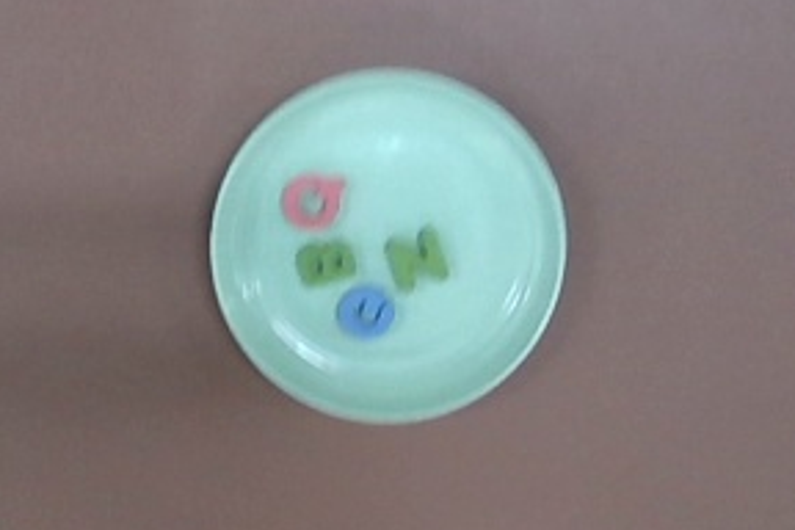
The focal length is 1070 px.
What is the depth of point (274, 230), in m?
0.617
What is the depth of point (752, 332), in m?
0.614
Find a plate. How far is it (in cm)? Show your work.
Pixel: (390, 211)
Endpoints: (211, 245), (564, 245)
Span in the image = 564 - 211 = 353 px
Real span ~ 19.7 cm
Distance = focal length * real span / span in the image = 1070 * 19.7 / 353 = 59.7 cm
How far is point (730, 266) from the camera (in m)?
0.609
